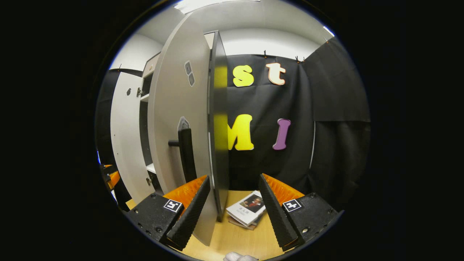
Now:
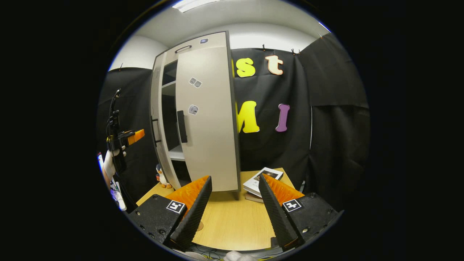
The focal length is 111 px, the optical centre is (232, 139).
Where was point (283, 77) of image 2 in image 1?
[285, 88]
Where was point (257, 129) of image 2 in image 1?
[251, 146]
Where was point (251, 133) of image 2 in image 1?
[244, 151]
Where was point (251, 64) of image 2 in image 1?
[250, 72]
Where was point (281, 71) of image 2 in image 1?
[283, 81]
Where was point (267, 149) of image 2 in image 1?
[261, 169]
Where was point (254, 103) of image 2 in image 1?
[250, 116]
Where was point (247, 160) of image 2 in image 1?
[238, 178]
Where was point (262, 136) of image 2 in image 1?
[257, 154]
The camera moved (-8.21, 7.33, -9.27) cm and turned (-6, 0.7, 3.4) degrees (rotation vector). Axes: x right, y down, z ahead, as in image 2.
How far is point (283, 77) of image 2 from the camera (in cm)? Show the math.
In image 1: (285, 88)
Lens distortion: too large to triangulate
Depth ≈ 85.9 cm
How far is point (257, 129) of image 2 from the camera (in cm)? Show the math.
In image 1: (251, 146)
Lens distortion: small
Without the rotation = (251, 146) rotated by (6, -0.7, -3.4) degrees = (250, 133)
Disparity in x = 250 - 257 = -7 px, too small to triangulate
Depth ≈ 100.0 cm
